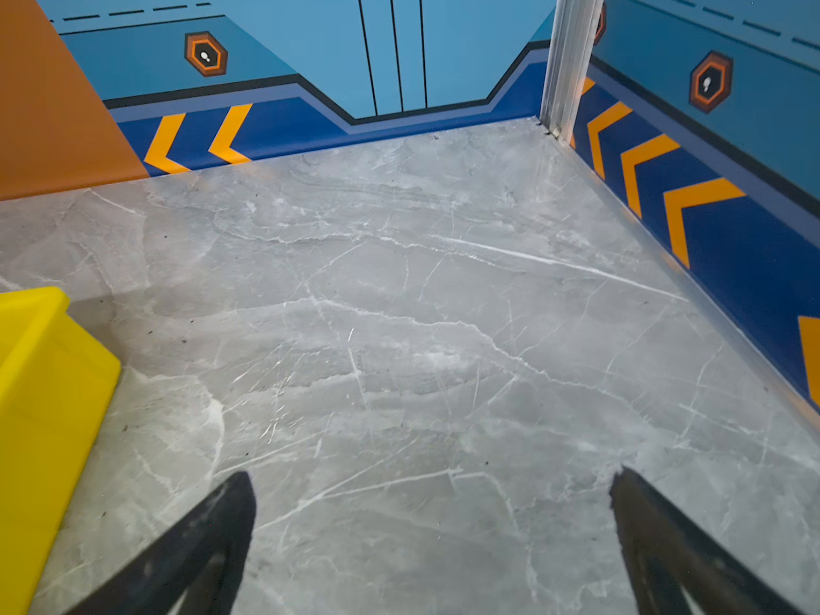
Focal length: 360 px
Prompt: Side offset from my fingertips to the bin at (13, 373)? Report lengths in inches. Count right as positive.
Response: -9.5

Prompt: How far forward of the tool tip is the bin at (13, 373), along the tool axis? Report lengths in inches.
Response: 3.8

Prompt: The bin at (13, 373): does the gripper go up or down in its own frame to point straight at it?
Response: down

